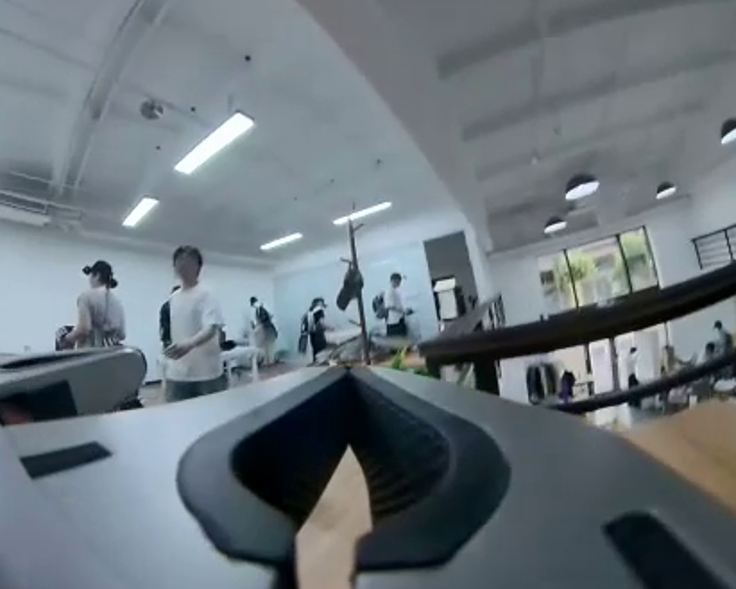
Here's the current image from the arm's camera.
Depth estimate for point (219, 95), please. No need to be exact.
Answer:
244 centimetres.
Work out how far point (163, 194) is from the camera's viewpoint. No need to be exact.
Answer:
439 centimetres.
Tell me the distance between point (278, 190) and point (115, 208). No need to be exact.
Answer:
378 centimetres.
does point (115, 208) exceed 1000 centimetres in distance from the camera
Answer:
No.
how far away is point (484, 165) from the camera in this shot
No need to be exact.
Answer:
515 centimetres.
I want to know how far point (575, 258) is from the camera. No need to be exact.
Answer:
644 centimetres.
